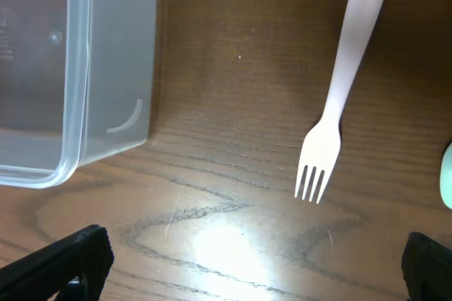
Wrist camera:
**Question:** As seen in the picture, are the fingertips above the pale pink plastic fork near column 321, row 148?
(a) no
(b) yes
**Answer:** a

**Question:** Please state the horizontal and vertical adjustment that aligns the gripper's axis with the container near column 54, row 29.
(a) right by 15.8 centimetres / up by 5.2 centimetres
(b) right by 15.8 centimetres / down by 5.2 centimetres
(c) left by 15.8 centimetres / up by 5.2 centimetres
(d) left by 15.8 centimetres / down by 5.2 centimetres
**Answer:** c

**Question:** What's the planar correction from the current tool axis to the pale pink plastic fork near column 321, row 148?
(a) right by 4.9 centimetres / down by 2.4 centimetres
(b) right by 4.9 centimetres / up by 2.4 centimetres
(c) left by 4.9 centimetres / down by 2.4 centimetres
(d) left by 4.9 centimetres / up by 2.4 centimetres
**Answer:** a

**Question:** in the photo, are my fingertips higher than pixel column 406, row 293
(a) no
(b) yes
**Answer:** b

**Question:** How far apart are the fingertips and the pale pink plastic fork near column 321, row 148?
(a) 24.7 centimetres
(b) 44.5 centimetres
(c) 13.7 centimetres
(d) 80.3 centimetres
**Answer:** c

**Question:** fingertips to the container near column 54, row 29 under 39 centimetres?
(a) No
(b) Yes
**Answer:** b

